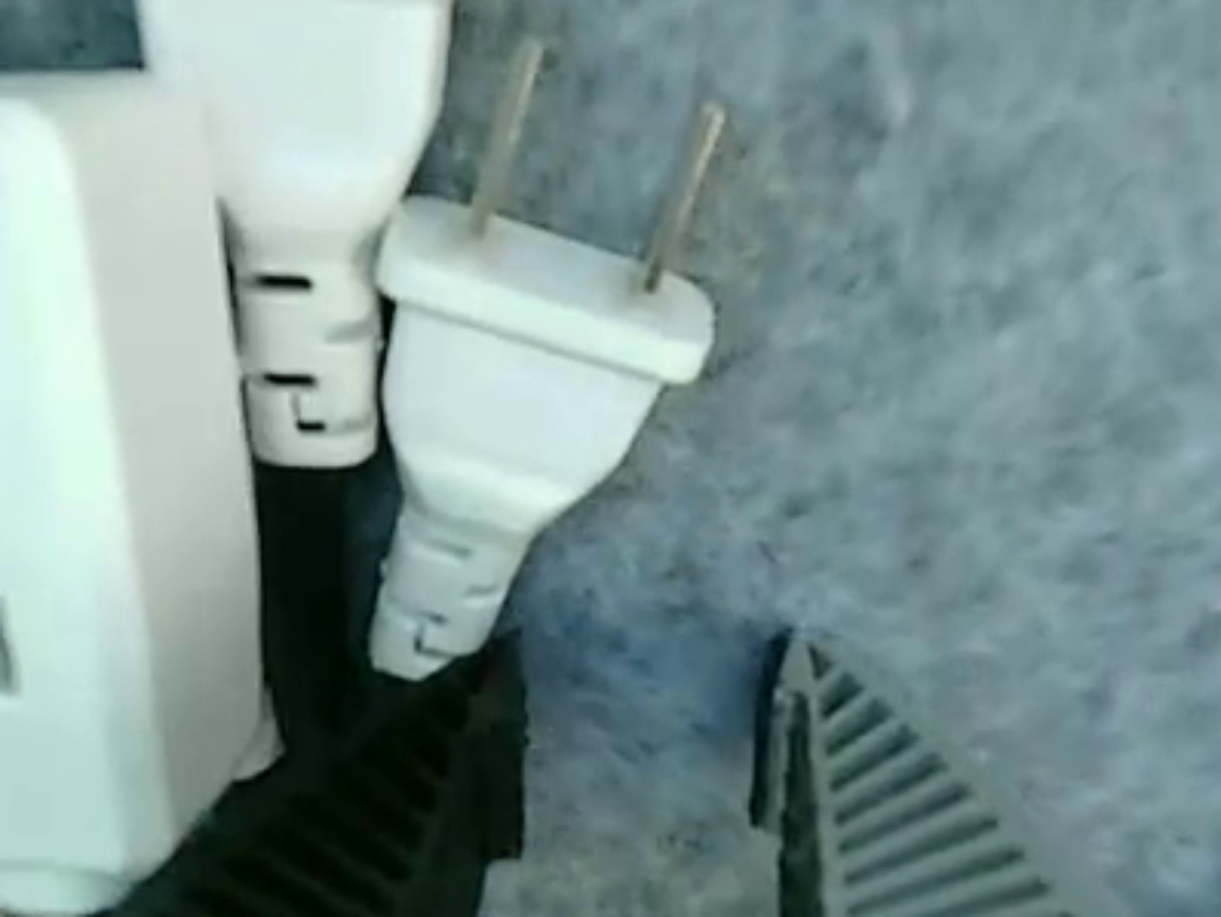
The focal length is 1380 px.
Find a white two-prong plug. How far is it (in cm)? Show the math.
Position in the image: (532, 354)
Edges: (386, 356), (699, 370)
Span in pixels = √((699 - 386)² + (370 - 356)²) = 313 px
Physical span ≈ 2.5 cm
Depth = focal length · physical span / span in pixels = 1380 · 2.5 / 313 = 11.0 cm
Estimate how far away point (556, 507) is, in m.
0.11
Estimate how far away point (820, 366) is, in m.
0.12
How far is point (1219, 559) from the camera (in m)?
0.12
